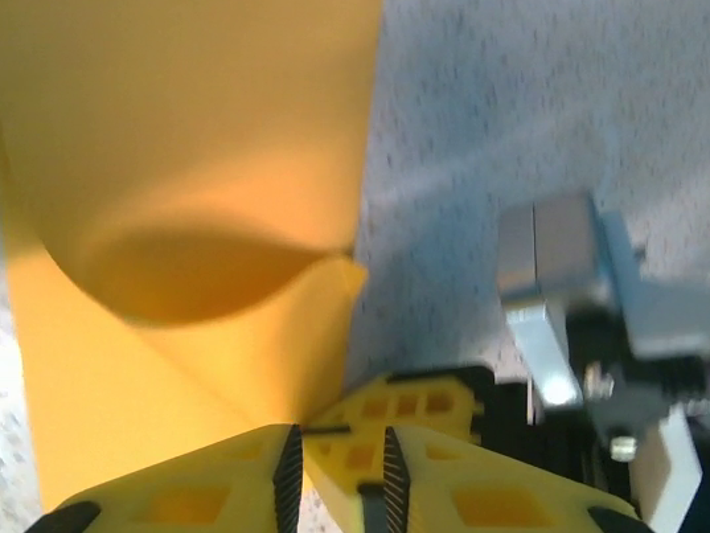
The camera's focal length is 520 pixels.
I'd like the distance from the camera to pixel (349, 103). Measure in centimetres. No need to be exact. It's about 15 centimetres away.
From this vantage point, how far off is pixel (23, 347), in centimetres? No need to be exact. I'd estimate 12 centimetres.
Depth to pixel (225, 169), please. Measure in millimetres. That's 137 millimetres.
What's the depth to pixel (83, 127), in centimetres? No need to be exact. I'd say 11 centimetres.
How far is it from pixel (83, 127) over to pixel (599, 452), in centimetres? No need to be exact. Around 16 centimetres, point to point.
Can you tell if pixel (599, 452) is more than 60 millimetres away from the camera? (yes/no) Yes.
